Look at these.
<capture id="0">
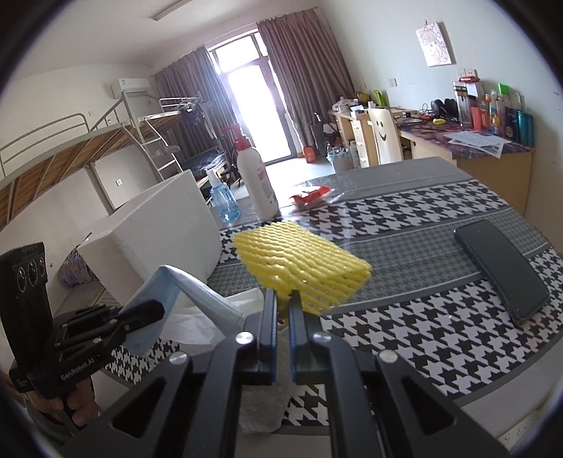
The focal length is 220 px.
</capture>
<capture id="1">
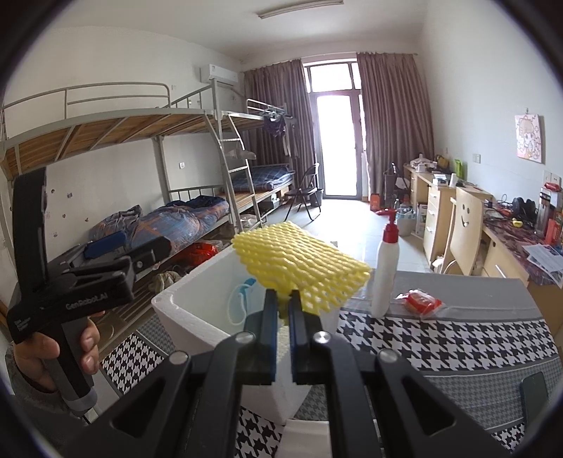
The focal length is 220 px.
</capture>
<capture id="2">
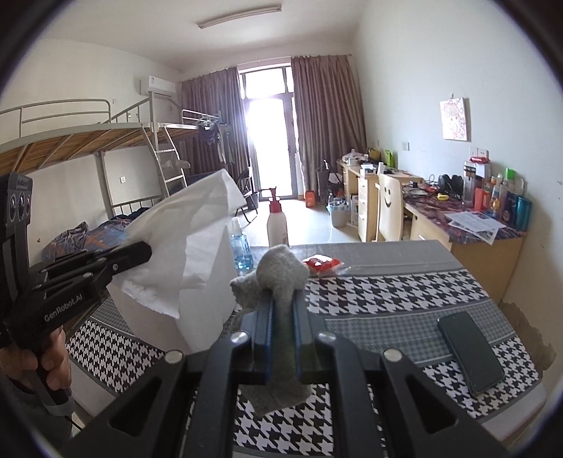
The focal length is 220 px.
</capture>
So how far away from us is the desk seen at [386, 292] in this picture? 38.9 cm.
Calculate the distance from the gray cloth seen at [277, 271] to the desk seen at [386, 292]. 35.4 cm.
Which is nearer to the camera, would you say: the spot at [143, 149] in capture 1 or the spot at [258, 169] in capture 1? The spot at [143, 149] in capture 1.
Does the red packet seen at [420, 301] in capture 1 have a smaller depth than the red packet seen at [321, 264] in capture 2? Yes.
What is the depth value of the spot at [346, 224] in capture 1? 278.5 cm.
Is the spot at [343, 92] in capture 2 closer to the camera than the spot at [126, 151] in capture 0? No.
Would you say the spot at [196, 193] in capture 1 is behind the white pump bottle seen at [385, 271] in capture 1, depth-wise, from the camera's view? Yes.
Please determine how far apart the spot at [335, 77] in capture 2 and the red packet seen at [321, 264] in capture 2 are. 390.9 cm.
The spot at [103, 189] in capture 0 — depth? 195.9 cm.
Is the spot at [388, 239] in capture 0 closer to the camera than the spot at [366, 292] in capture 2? Yes.
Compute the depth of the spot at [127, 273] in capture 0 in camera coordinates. 21.2 cm.
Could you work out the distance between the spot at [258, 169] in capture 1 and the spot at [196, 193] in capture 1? 144.4 cm.
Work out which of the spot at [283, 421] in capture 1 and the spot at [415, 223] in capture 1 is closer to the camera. The spot at [283, 421] in capture 1.
